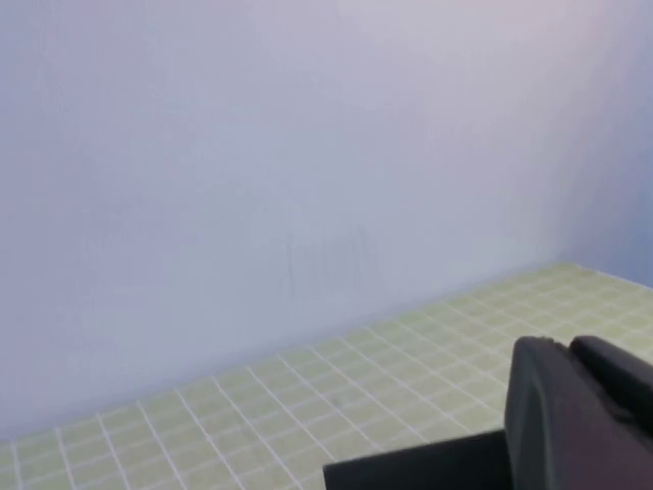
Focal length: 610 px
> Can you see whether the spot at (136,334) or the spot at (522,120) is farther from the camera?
the spot at (522,120)
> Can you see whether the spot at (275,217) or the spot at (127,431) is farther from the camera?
the spot at (275,217)
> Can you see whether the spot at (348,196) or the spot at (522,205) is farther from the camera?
the spot at (522,205)
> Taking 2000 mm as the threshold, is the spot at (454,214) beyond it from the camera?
no
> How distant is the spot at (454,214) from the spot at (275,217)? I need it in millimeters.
283 mm
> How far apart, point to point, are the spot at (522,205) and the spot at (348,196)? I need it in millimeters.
309 mm
